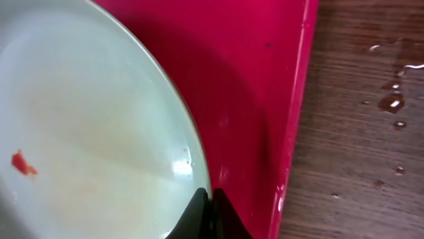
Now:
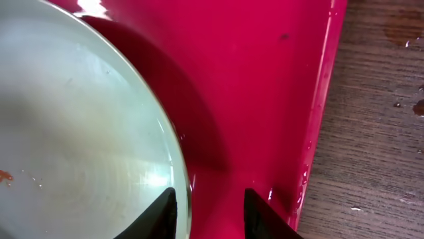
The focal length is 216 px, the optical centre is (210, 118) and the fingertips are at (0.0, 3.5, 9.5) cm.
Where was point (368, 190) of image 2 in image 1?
[344, 179]
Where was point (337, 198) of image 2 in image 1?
[318, 186]
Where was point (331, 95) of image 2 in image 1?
[310, 94]
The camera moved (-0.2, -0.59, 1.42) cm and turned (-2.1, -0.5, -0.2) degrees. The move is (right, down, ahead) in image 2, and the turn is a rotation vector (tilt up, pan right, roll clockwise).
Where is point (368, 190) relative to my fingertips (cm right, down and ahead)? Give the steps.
Match in image 1: (344, 179)
Lens distortion: small
Without the rotation = (344, 179) rotated by (2.1, 0.5, 0.2) degrees = (345, 171)
Disparity in x = 345 - 368 = -23 px
Pixels from centre = 345 - 210 = 135 px
Depth = (focal length * move right - pixels from centre * move ahead) / disparity = (216 * (-0.2) - 135 * 1.42) / (-23) = (-43.2 - 191.7) / (-23) = -234.9 / (-23) = 10.2 cm
Right of the camera ~ 7.6 cm
Down from the camera ~ 3.5 cm
Offset = (right, down, depth) - fingertips = (7.6, 3.5, 10.2) - (0.0, 3.5, 9.5) = (7.6, 0.0, 0.7) cm
Is that point where the fingertips would close? no
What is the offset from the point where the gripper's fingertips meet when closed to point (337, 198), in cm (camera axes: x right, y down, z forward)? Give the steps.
Match in image 1: (318, 186)
Lens distortion: small
Without the rotation = (318, 186) rotated by (2.1, 0.5, 0.2) degrees = (319, 178)
Disparity in y = 178 - 198 = -20 px
Pixels from centre = 178 - 118 = 60 px
Depth = (focal length * move down - pixels from centre * move ahead) / disparity = (216 * (-0.59) - 60 * 1.42) / (-20) = (-127.44 - 85.2) / (-20) = -212.64 / (-20) = 10.6 cm
Right of the camera = (x - centre x) * depth / focal length = (337 - 210) * 10.6 / 216 = 6.2 cm
Down from the camera = (y - centre y) * depth / focal length = (198 - 118) * 10.6 / 216 = 3.9 cm
Offset = (right, down, depth) - fingertips = (6.2, 3.9, 10.6) - (0.0, 3.5, 9.5) = (6.2, 0.4, 1.1) cm
Is that point where the fingertips would close? no
